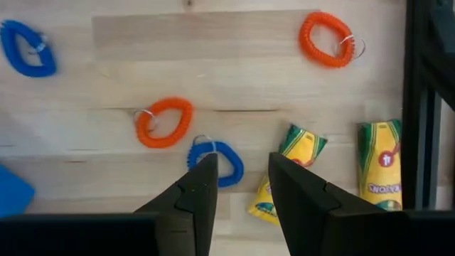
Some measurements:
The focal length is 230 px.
- If I'm looking through this camera, how far away is the yellow crayon pack at (x=378, y=134) in mm? No need to be exact. Digits only.
= 212
- Where does the black frame rail at (x=429, y=85) sit, left or right, with respect to the gripper?
= right
- Need to know: does aligning with the yellow crayon pack at (x=378, y=134) require a leftward move of the jaws?
= nope
- In the gripper's frame of reference, is the black frame rail at (x=429, y=85) up or down from the jaws' axis, and how much in mm? No need to be exact. Digits only. Positive means up.
= 18
